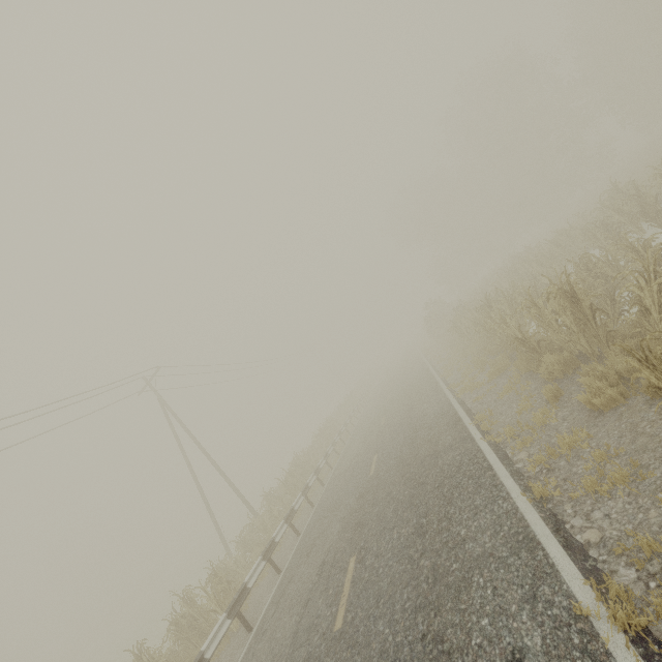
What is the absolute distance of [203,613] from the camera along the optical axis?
1066 cm

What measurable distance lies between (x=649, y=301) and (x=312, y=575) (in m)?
9.01

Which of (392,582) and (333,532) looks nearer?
(392,582)

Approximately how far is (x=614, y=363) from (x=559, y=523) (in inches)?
122

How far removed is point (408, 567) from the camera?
5402mm

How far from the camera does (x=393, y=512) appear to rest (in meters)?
7.48

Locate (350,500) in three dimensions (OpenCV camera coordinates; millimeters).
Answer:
(614, 5425, 10617)

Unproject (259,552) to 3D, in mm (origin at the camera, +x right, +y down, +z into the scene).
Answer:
(-2878, 8882, 13250)

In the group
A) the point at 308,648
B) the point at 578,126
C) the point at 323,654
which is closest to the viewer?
the point at 323,654

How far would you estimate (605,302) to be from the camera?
8172mm

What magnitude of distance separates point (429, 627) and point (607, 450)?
3.37 metres

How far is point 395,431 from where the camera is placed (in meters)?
13.6

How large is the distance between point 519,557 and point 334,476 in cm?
1263

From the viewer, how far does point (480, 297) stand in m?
21.1

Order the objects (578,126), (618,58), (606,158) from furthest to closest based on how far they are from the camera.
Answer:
(578,126) → (606,158) → (618,58)

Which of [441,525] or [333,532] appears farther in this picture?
[333,532]

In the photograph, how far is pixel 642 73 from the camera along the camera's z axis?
28.4 m

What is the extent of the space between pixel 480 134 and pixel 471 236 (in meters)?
12.3

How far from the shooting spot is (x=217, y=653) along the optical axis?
909cm
